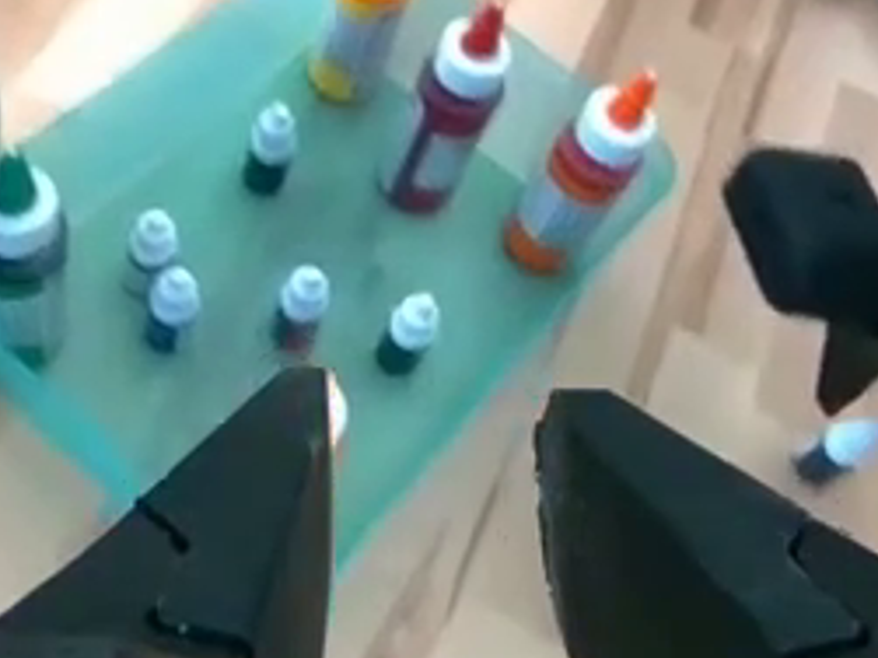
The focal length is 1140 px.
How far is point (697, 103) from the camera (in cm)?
57.8
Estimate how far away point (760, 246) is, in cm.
35.9
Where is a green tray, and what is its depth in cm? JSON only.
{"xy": [145, 148], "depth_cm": 49.5}
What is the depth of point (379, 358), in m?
0.459
